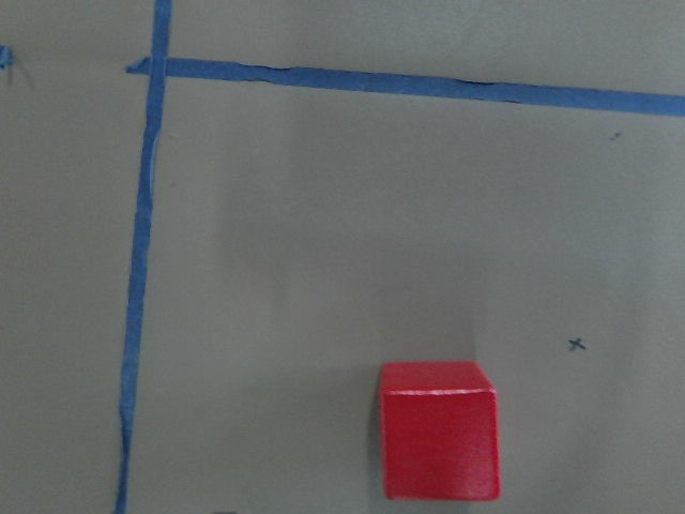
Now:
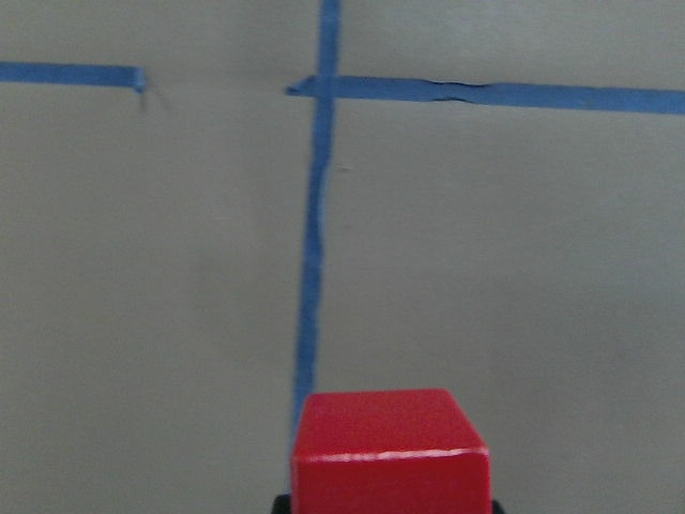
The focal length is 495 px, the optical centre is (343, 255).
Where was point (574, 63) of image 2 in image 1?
[356, 53]
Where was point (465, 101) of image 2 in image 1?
[268, 81]
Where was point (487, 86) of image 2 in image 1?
[287, 69]
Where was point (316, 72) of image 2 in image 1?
[150, 54]
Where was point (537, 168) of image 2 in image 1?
[324, 139]
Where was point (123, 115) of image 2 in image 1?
out of view
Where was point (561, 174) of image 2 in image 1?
[343, 144]
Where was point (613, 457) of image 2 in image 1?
hidden
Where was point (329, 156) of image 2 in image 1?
[159, 125]
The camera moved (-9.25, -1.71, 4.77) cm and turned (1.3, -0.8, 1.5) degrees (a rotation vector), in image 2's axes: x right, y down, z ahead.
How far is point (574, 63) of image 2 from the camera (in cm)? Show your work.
Same point in image 1: (356, 53)
Lens distortion: small
Corrected for the turn = (356, 53) rotated by (-1.3, 0.8, -1.5) degrees = (358, 66)
Parallax in x = 358 - 574 = -216 px
Pixels from centre = 358 - 343 = 15 px
Depth = (focal length * move right - pixels from centre * move ahead) / parallax = (495 * (-9.25) - 15 * 4.77) / (-216) = (-4578.75 - 71.55) / (-216) = -4650.3 / (-216) = 21.5 cm
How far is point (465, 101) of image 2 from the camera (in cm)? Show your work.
Same point in image 1: (268, 81)
Lens distortion: small
Corrected for the turn = (268, 81) rotated by (-1.3, 0.8, -1.5) degrees = (271, 96)
Parallax in x = 271 - 465 = -194 px
Pixels from centre = 271 - 343 = -72 px
Depth = (focal length * move right - pixels from centre * move ahead) / parallax = (495 * (-9.25) - (-72) * 4.77) / (-194) = (-4578.75 - (-343.44)) / (-194) = -4235.31 / (-194) = 21.8 cm
